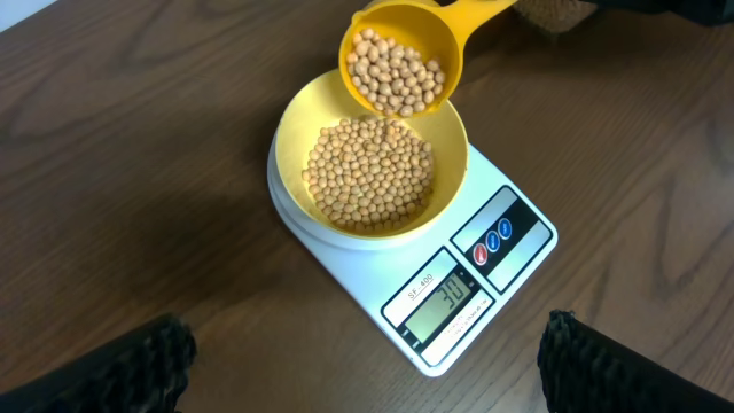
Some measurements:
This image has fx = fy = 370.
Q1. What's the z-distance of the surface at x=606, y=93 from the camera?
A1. 0.358 meters

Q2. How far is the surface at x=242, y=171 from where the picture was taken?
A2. 0.309 meters

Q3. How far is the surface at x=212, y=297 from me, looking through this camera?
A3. 0.274 meters

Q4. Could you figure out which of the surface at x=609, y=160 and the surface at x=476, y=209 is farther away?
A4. The surface at x=609, y=160

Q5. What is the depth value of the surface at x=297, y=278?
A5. 0.283 meters

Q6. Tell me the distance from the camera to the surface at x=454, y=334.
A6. 0.261 meters

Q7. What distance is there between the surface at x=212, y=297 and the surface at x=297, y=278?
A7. 0.063 meters

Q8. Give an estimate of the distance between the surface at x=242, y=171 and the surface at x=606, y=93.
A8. 0.348 meters

